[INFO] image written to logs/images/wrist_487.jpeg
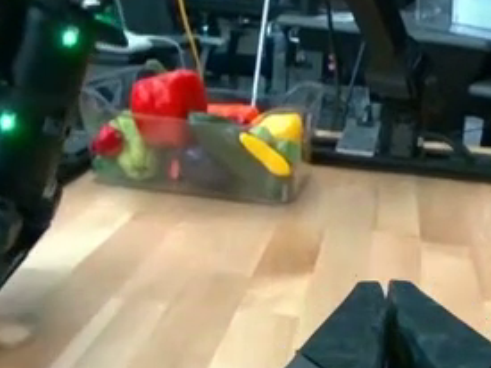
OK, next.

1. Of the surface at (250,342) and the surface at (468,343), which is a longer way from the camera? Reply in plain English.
Looks like the surface at (250,342).
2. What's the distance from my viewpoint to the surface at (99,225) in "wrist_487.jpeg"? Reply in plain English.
Somewhere near 0.563 m.
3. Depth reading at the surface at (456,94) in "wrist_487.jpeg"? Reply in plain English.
About 1.030 m from the camera.
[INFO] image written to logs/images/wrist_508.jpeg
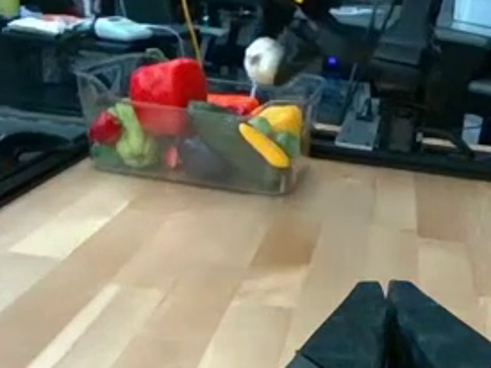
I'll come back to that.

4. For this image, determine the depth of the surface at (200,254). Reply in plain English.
About 0.491 m from the camera.
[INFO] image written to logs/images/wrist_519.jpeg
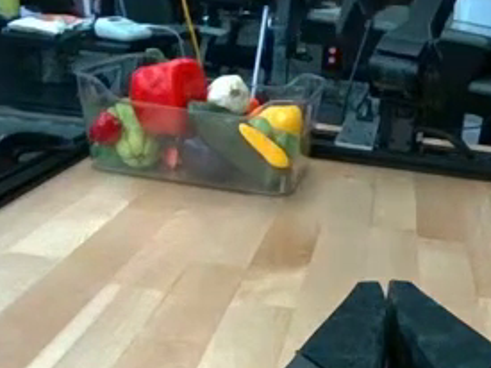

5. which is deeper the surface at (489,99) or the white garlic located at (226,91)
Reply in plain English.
The surface at (489,99), I'd say.
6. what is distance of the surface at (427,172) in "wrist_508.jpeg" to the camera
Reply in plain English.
Somewhere near 0.721 m.
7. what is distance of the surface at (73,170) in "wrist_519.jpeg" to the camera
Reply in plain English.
Somewhere near 0.663 m.
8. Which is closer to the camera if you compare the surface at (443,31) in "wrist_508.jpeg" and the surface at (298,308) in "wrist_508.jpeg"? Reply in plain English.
The surface at (298,308) in "wrist_508.jpeg" is the nearer one.
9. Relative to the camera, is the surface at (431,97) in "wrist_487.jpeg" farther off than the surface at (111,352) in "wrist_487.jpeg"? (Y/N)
Y.
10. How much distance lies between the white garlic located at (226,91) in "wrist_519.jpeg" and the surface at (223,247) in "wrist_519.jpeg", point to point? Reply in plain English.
That's roughly 0.193 m.
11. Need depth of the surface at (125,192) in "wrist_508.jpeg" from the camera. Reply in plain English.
Looks like 0.616 m.
